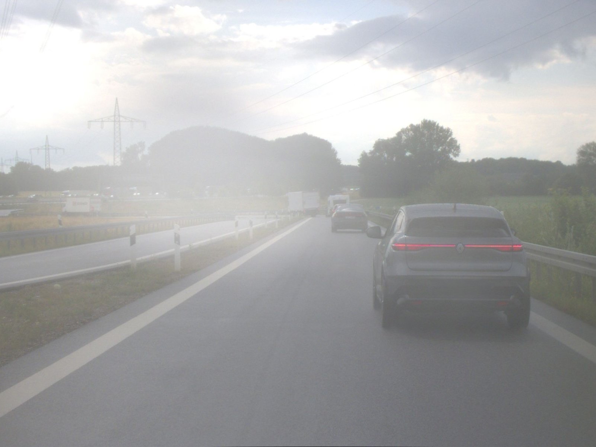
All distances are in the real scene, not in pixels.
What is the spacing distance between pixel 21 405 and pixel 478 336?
19.8ft

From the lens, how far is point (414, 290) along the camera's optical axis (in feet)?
46.2

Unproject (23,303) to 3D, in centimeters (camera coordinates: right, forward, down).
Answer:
(-410, 1914, 119)

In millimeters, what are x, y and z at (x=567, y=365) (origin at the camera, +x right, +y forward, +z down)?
(2945, 13892, 1537)

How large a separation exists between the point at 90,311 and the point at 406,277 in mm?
5434

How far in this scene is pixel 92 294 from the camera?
71.0ft

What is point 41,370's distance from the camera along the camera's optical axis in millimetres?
11514

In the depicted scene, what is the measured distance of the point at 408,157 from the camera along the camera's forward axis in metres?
14.2

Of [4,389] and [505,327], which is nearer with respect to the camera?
[4,389]

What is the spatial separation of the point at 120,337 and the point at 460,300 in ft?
12.5

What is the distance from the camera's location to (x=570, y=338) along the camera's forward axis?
14389 mm

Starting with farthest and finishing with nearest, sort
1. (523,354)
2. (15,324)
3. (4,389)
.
(15,324) → (523,354) → (4,389)

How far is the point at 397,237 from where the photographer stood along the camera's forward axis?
1419cm

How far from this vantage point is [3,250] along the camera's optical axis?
139 ft

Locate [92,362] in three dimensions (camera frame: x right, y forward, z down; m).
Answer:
(-1.93, 12.05, 1.30)

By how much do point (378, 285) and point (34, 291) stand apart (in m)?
10.2

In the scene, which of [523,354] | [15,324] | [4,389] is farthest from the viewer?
[15,324]

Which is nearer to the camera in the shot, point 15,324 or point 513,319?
point 513,319

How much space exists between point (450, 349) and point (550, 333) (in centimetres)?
115

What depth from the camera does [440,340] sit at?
14020mm

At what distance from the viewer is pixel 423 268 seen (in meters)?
14.1

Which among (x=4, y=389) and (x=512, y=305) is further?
(x=512, y=305)

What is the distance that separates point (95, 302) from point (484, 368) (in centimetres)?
938
